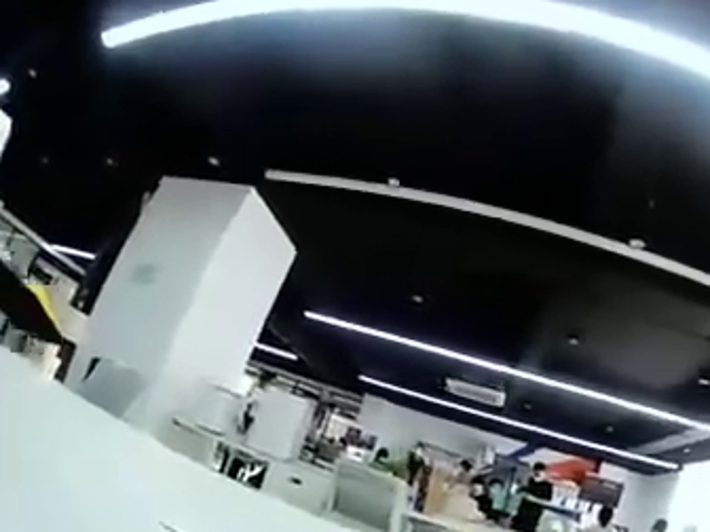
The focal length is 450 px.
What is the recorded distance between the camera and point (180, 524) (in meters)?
0.505

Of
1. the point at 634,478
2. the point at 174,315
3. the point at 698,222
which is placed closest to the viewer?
the point at 698,222

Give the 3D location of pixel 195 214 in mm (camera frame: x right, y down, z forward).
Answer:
(-1272, -452, 3406)

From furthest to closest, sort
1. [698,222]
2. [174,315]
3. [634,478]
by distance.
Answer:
[634,478] → [174,315] → [698,222]

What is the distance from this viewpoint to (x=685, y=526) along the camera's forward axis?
3.290 metres

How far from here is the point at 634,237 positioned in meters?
2.410

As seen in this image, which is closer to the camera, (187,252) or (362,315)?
(187,252)

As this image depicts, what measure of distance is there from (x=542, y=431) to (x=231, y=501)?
4.287 meters

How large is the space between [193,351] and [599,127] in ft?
9.568

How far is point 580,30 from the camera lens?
4.638 feet

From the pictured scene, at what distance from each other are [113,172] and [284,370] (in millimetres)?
2910

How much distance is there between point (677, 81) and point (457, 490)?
260.0 cm

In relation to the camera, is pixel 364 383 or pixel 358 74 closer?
pixel 358 74

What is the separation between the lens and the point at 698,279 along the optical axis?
2142 mm

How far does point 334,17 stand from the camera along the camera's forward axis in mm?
2054

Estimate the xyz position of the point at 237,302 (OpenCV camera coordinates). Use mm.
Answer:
(-935, 265, 3471)

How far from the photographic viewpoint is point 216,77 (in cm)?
267.1

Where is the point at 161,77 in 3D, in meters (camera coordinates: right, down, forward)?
(-1.396, -1.398, 2.778)

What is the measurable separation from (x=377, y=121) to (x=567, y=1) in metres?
1.393

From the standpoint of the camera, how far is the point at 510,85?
6.623 ft

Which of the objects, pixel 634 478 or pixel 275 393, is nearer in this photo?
pixel 275 393

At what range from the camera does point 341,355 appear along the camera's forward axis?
474.8 centimetres

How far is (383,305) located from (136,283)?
2379 mm
